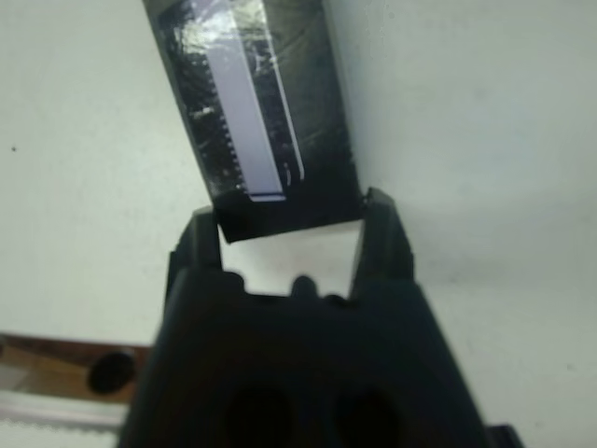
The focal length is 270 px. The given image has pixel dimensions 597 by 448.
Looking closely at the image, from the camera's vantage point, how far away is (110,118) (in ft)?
0.427

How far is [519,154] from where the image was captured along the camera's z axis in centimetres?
10.3

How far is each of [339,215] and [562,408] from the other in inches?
5.23

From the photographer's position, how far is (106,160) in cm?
13.3

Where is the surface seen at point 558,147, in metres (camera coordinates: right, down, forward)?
(0.104, -0.029, 0.101)

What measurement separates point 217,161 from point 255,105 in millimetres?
23

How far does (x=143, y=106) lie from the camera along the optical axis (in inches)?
4.99

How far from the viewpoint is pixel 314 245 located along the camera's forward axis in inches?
4.77

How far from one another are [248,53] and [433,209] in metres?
0.089

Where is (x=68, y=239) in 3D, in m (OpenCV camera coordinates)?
(-0.111, 0.007, 0.142)

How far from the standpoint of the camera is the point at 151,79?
12.4cm

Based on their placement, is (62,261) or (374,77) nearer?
(374,77)

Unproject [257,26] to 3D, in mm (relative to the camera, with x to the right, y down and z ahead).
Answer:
(-7, -60, 83)

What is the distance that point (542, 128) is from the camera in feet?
0.331

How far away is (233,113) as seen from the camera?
92mm

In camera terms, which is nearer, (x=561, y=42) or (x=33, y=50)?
(x=561, y=42)

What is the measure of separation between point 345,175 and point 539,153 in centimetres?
7.7

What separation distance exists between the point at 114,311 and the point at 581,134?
219 millimetres

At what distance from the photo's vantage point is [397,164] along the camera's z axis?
111mm

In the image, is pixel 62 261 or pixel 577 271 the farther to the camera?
pixel 62 261

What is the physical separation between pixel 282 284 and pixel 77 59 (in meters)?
0.145
